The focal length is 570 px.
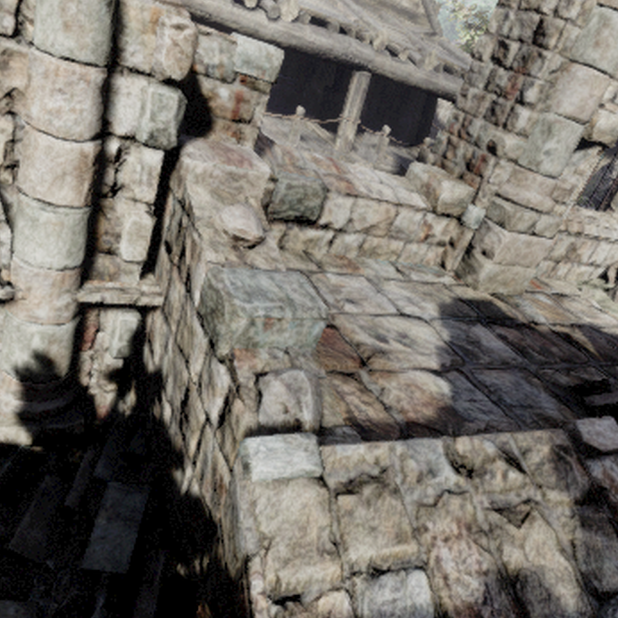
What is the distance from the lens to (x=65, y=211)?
14.1 ft

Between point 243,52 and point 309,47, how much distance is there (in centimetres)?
730

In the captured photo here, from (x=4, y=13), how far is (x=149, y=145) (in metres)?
1.21

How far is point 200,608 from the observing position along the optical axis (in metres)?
3.10

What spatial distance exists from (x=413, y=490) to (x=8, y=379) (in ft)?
13.0

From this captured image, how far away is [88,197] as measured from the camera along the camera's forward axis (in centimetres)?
441

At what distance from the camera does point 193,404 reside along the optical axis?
14.3 ft

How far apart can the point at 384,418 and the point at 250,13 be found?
935 cm

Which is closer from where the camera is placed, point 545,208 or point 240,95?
point 240,95

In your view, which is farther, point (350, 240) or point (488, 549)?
point (350, 240)

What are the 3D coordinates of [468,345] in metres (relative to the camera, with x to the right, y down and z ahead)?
(1.77, 0.42, 6.26)

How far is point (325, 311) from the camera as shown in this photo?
162 inches

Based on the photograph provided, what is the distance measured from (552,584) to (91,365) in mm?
4439

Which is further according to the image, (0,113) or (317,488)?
(0,113)

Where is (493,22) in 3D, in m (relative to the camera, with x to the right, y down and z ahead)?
(2.46, -3.78, 7.72)

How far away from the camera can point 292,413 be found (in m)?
3.49

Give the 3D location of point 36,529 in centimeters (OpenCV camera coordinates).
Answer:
(-219, 179, 457)

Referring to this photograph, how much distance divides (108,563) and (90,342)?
1.95 meters

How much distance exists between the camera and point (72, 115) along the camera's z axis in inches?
158

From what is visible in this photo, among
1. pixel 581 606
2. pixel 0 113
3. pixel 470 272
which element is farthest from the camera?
pixel 470 272

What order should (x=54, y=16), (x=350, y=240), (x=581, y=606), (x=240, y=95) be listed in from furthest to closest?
(x=350, y=240)
(x=240, y=95)
(x=54, y=16)
(x=581, y=606)

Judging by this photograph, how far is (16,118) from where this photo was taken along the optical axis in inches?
162

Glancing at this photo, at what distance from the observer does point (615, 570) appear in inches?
93.4
